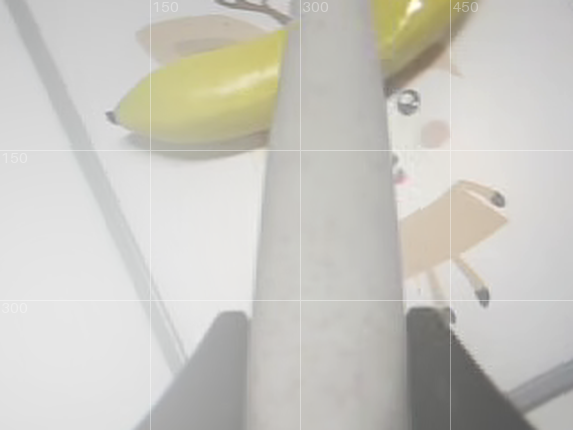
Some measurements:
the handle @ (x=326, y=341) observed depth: 9.7 centimeters
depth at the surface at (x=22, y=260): 36.7 centimeters
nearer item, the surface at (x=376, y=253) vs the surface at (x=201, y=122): the surface at (x=376, y=253)
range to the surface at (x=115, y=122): 35.4 centimeters
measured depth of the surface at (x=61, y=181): 37.2 centimeters
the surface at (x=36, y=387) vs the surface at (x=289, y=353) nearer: the surface at (x=289, y=353)
